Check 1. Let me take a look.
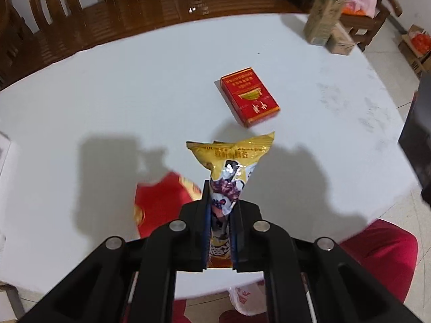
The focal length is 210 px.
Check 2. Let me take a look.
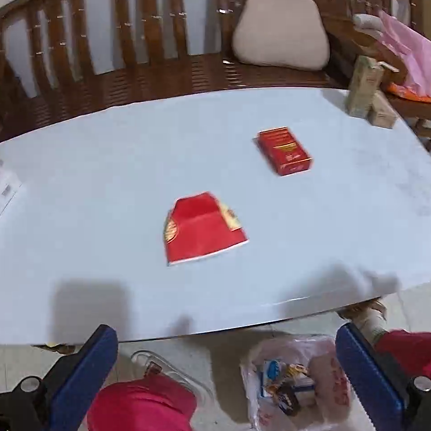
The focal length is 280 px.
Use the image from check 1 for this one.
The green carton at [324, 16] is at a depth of 0.319 m.
